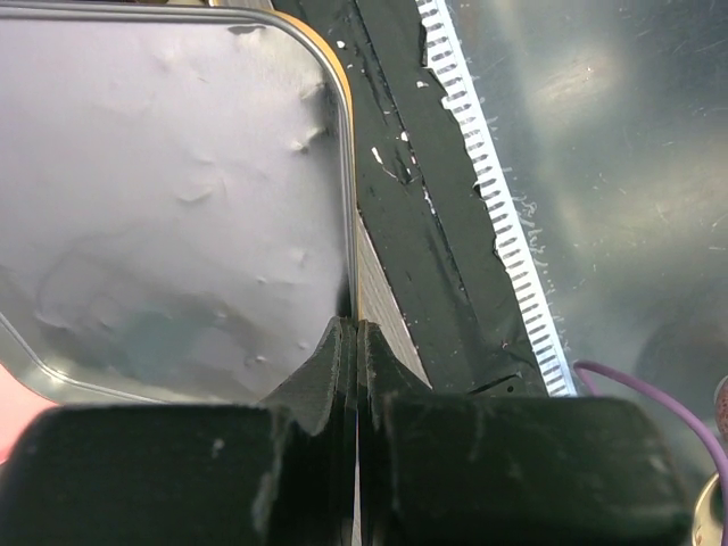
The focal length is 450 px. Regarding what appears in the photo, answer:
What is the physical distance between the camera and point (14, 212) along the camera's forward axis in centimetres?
15.4

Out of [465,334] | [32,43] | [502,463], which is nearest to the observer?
[502,463]

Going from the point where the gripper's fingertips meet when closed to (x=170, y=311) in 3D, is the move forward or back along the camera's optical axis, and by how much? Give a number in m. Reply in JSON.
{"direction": "forward", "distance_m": 0.027}

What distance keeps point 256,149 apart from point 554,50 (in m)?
0.353

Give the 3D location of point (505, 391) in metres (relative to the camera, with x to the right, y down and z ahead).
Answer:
(0.130, 0.108, 0.413)

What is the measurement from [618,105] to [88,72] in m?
0.415

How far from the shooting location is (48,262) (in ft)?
0.553

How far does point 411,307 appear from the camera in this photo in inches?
15.39

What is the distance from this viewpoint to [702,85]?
15.71 inches

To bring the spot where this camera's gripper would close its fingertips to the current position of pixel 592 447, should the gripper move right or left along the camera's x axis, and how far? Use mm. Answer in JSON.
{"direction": "right", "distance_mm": 20}

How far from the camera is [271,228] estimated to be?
0.137m

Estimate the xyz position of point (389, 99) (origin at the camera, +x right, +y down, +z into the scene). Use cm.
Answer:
(2.0, -14.2, 36.1)

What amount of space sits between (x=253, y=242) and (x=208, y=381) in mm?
93

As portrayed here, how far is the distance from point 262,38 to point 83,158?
0.238 feet

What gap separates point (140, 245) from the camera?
0.154 meters

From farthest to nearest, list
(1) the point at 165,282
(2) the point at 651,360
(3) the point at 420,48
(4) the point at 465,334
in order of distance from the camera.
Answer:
(2) the point at 651,360 → (4) the point at 465,334 → (3) the point at 420,48 → (1) the point at 165,282

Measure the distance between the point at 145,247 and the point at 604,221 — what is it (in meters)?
0.389

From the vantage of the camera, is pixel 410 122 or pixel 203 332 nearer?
pixel 203 332

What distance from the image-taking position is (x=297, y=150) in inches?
4.66

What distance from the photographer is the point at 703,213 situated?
1.376 ft

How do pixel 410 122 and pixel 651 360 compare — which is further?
pixel 651 360

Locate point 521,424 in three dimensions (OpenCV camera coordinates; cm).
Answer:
(1.2, 1.1, 3.4)

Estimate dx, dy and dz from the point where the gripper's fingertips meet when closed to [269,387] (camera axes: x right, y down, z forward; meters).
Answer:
(-0.039, 0.031, 0.048)

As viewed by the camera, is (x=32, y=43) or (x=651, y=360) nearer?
(x=32, y=43)

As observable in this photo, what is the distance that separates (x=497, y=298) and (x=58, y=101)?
350 mm

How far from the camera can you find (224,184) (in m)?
0.130

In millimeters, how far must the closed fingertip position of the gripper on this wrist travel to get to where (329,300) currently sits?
14
